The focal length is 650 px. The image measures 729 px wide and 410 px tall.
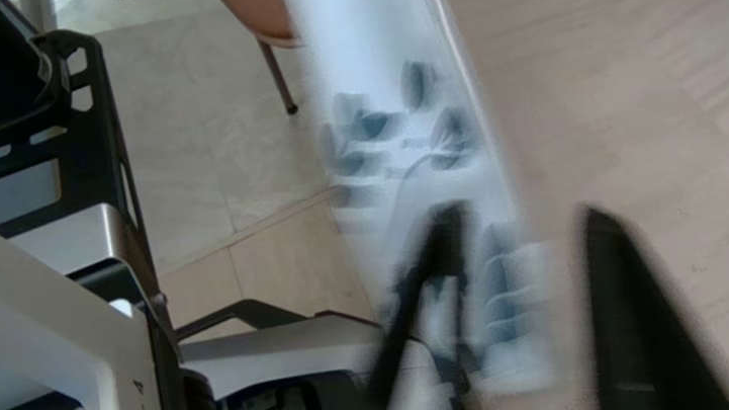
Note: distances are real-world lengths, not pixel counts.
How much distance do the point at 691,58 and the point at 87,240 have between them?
44.2 centimetres

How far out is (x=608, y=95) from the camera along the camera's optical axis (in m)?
0.26

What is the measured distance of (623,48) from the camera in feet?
0.88

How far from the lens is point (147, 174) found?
4.870 ft

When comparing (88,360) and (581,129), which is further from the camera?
(88,360)

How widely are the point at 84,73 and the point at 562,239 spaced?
1.783 feet

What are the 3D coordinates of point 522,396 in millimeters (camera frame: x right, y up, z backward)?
(52, -62, -204)

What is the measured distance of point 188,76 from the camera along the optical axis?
1.61 metres

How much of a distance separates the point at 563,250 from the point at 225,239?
114.2 centimetres

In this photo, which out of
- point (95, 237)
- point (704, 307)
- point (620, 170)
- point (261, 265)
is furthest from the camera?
point (261, 265)

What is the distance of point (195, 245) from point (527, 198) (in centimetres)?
116.0

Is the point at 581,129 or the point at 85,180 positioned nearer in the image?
the point at 581,129

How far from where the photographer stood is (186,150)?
1.48 meters

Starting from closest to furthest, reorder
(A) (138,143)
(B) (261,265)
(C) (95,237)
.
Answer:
(C) (95,237) → (B) (261,265) → (A) (138,143)

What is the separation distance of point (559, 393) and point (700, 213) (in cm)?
8.2

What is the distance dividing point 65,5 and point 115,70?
0.36m

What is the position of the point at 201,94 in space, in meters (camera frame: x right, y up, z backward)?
(-0.354, 0.246, -1.561)

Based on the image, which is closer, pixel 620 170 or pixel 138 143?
pixel 620 170

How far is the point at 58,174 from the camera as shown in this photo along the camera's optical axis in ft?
1.92

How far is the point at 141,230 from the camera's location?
1.880 ft

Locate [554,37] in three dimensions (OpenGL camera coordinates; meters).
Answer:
(0.085, 0.074, -0.284)

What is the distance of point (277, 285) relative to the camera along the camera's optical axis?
1.22 m

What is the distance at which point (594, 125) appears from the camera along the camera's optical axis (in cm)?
25.1
